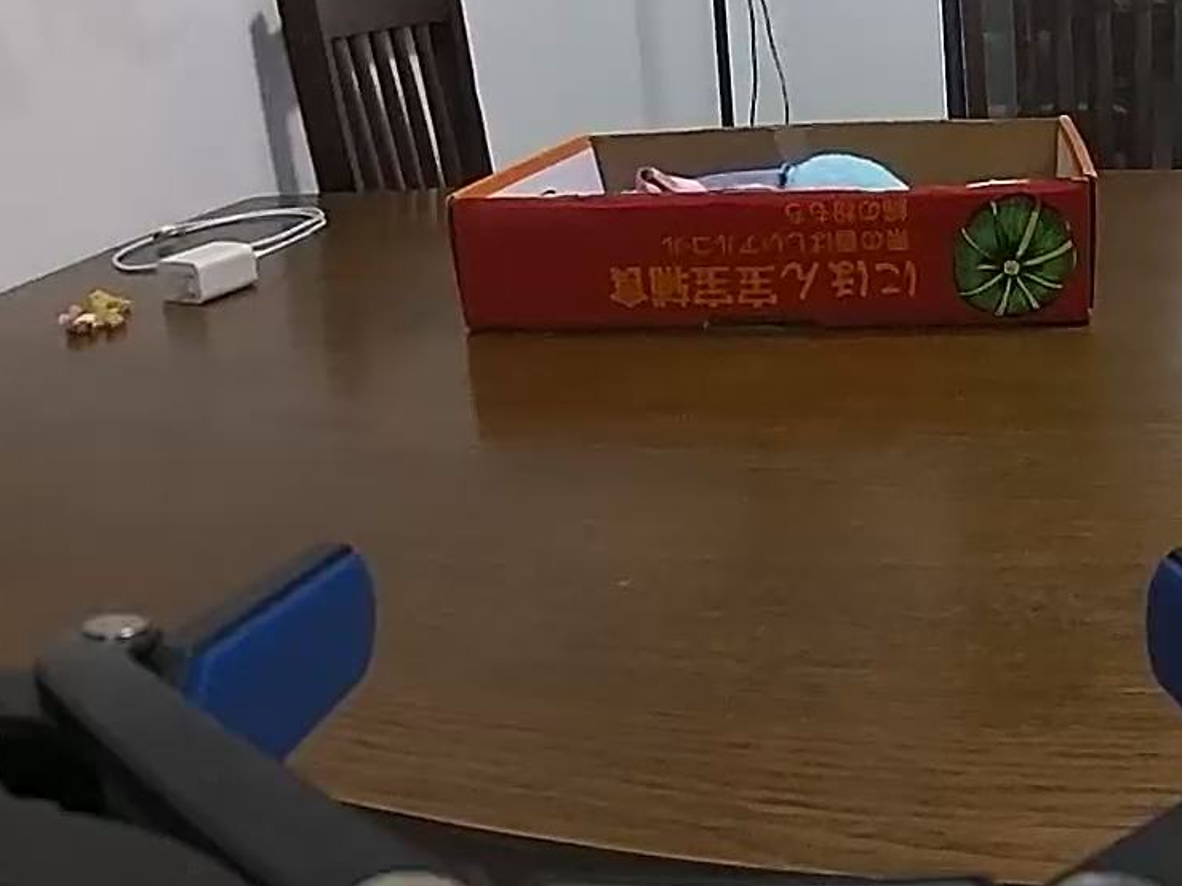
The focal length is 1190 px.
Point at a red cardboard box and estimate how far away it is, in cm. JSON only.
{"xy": [987, 237], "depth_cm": 54.7}
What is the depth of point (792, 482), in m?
0.411
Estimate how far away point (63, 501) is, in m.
0.421
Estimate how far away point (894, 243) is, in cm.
55.6
